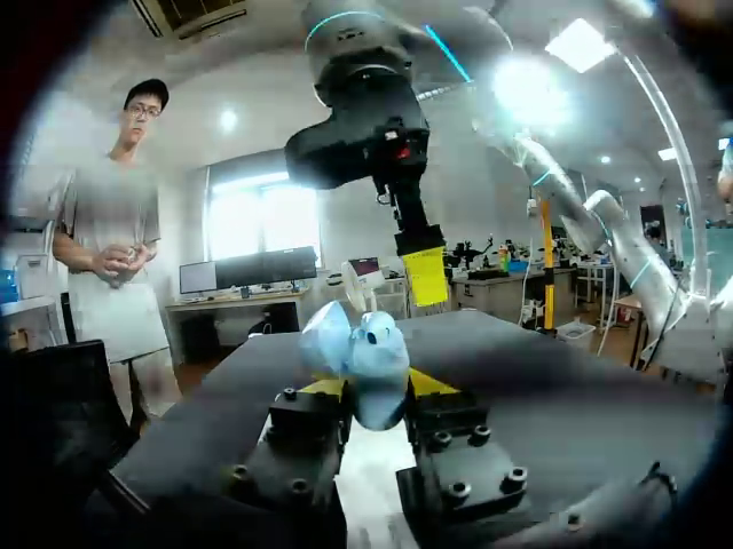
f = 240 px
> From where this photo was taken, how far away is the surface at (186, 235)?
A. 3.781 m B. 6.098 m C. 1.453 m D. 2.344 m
D
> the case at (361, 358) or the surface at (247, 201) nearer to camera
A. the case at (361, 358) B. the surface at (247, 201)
A
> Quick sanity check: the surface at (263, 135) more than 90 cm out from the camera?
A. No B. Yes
B
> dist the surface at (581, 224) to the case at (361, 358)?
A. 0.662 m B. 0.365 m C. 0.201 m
A
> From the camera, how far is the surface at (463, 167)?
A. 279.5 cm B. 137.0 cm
A
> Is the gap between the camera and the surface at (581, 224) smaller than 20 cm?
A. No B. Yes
A
